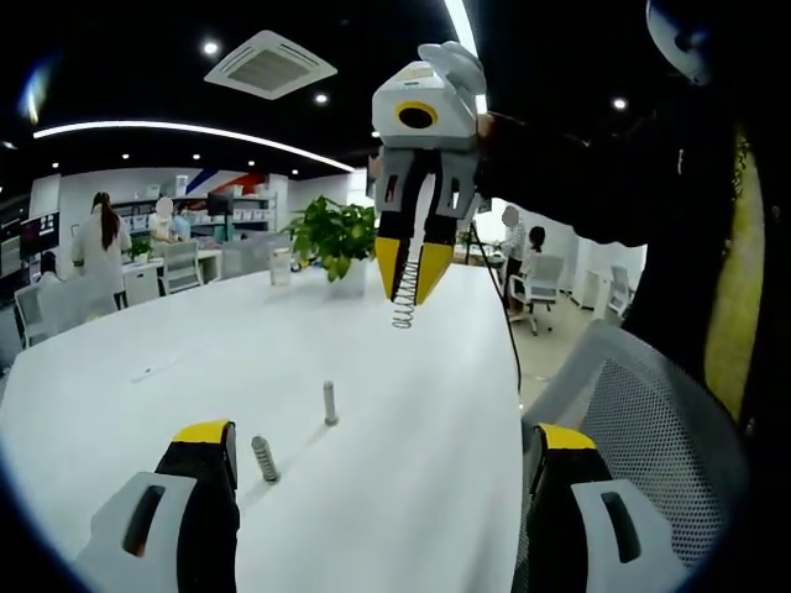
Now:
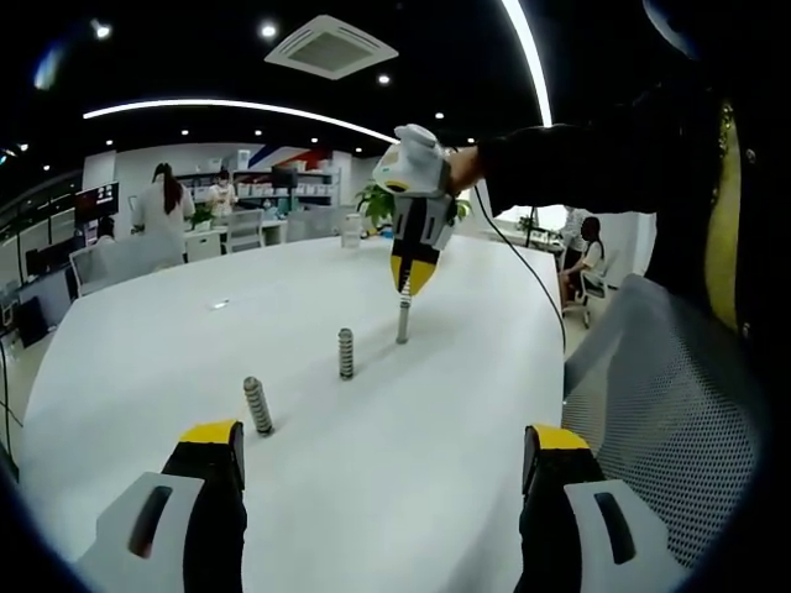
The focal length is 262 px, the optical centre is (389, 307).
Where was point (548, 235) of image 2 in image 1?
[487, 248]
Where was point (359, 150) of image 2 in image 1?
[295, 172]
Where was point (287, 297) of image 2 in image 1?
[208, 362]
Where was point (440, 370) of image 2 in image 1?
[378, 459]
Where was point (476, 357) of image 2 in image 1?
[419, 434]
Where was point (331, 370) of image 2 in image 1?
[256, 470]
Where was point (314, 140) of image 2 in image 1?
[251, 163]
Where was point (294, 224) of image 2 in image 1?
[230, 254]
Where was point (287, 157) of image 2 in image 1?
[224, 182]
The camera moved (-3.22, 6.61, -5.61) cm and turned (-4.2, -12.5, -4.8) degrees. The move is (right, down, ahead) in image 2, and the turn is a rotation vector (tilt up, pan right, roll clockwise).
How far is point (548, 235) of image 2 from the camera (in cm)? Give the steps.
Same point in image 1: (487, 248)
Lens distortion: too large to triangulate
Estimated depth ≈ 279.8 cm
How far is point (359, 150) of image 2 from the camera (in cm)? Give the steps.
Same point in image 1: (295, 172)
Lens distortion: too large to triangulate
Estimated depth ≈ 619.0 cm
